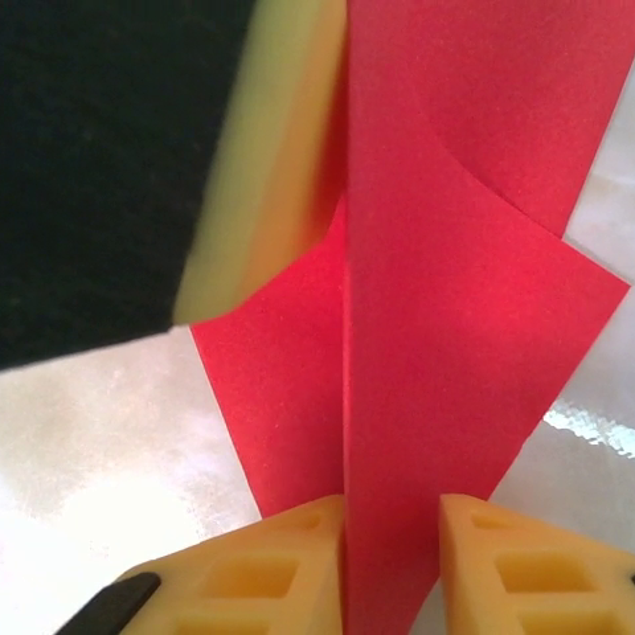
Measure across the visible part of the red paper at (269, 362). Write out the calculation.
Actual size ≈ 2.6 cm
Opposite edges: (204, 362), (341, 364)
Size in the image = √((341 - 204)² + (364 - 362)²) = 137 px
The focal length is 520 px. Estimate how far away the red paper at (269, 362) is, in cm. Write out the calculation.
Depth = focal length × actual size / size in the image = 520 × 2.6 / 137 = 9.9 cm
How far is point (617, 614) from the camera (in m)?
0.056
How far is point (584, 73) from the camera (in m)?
0.096
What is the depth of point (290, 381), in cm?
10.0
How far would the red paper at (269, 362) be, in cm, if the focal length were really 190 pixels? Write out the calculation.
Depth = focal length × actual size / size in the image = 190 × 2.6 / 137 = 3.6 cm
